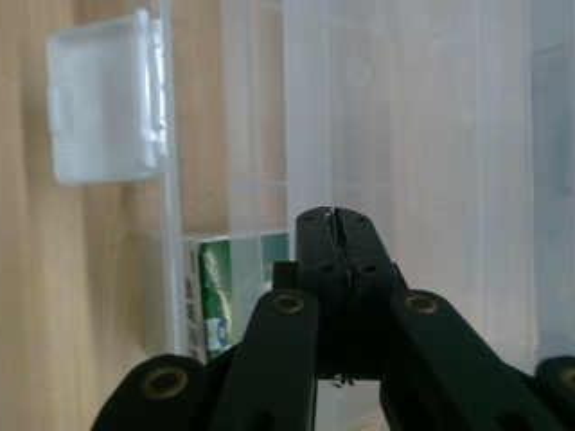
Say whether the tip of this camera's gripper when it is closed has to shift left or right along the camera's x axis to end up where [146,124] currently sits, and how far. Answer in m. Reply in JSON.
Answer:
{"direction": "left", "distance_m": 0.066}

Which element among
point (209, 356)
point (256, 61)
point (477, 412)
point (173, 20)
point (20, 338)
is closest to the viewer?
point (477, 412)

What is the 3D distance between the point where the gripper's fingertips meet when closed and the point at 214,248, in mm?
86

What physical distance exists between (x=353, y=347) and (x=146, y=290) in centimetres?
19.1

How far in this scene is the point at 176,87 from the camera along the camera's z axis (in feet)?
0.831

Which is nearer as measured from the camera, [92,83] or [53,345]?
[92,83]

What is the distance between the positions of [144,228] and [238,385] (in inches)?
8.14

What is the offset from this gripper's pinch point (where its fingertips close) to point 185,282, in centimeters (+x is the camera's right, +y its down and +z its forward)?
(-6.0, 2.4, 7.7)

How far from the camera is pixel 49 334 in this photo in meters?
0.216

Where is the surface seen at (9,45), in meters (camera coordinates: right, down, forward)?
(-0.147, -0.090, 0.208)

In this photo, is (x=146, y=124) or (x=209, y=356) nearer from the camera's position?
(x=146, y=124)

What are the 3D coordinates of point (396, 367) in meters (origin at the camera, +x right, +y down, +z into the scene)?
(0.020, 0.028, 0.071)

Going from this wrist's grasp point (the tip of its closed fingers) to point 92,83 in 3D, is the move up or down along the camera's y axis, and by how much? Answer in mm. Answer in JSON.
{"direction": "up", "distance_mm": 66}

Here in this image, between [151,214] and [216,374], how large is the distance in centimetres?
19.8

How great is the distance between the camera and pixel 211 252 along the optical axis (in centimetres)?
18.4

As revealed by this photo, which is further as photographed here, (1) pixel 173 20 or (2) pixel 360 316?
(1) pixel 173 20

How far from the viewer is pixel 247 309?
0.194 m

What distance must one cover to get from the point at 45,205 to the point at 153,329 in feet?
0.315

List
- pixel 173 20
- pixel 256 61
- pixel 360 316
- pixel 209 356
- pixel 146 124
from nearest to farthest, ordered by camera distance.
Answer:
pixel 360 316, pixel 146 124, pixel 209 356, pixel 173 20, pixel 256 61

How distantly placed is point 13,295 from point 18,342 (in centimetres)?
2.5

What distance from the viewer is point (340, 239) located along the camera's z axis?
0.336 ft

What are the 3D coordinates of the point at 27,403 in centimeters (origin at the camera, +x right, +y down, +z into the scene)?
(-14.0, 10.1, 21.0)

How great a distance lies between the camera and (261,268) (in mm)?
197

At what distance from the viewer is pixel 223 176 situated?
0.885 ft

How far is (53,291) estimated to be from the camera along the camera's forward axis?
0.217 m

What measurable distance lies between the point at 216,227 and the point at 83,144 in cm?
11.1

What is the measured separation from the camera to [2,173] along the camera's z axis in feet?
0.674
